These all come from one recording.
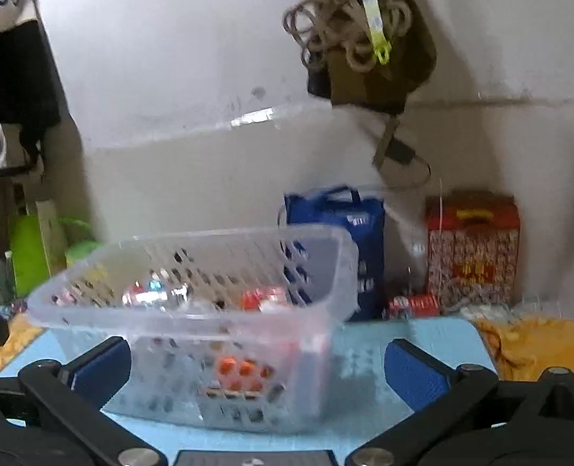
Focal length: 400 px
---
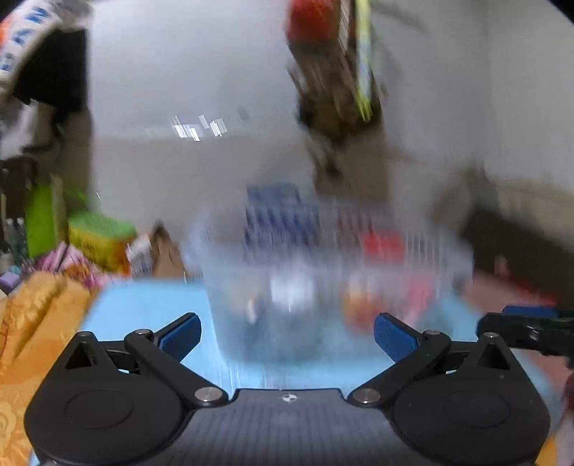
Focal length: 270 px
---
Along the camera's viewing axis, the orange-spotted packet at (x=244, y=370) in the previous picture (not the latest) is twenty-seven centimetres out.
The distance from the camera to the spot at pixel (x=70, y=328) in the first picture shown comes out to twenty-seven centimetres.
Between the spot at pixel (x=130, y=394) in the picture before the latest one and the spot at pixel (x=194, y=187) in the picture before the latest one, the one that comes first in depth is the spot at pixel (x=130, y=394) in the picture before the latest one.
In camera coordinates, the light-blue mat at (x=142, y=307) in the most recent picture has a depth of thirty centimetres.
